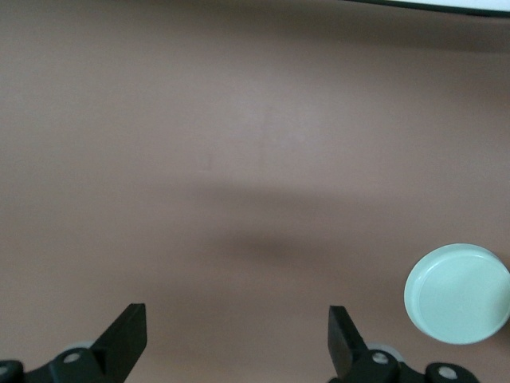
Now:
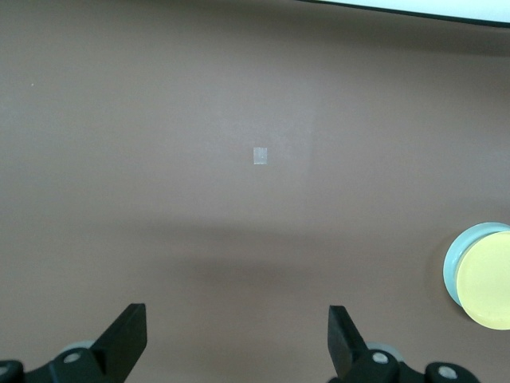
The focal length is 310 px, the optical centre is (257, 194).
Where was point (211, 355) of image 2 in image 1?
[158, 362]
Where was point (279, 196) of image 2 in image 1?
[224, 208]
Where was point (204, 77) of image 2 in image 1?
[144, 80]
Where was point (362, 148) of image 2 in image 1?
[315, 159]
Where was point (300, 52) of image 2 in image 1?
[247, 51]
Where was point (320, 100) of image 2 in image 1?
[269, 105]
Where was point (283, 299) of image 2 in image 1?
[229, 313]
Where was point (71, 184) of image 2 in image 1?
[18, 189]
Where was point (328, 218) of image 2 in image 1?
[277, 232]
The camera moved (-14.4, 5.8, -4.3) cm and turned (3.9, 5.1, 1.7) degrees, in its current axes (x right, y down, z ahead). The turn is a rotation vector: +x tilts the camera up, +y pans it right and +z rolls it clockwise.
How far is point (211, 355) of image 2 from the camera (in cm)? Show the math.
Match in image 1: (158, 362)
Lens distortion: small
Corrected for the turn = (158, 362) rotated by (-3.9, -5.1, -1.7) degrees = (127, 400)
Parallax in x = 127 - 211 = -84 px
Pixels from centre = 127 - 257 = -130 px
Depth = (focal length × move right - pixels from centre × move ahead) / parallax = (310 × (-14.4) - (-130) × (-4.3)) / (-84) = (-4464 - 559) / (-84) = -5023 / (-84) = 59.8 cm
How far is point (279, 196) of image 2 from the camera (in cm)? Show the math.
Match in image 1: (224, 208)
Lens distortion: small
Corrected for the turn = (224, 208) rotated by (-3.9, -5.1, -1.7) degrees = (196, 231)
Parallax in x = 196 - 279 = -83 px
Pixels from centre = 196 - 257 = -61 px
Depth = (focal length × move right - pixels from centre × move ahead) / parallax = (310 × (-14.4) - (-61) × (-4.3)) / (-83) = (-4464 - 262.3) / (-83) = -4726.3 / (-83) = 56.9 cm
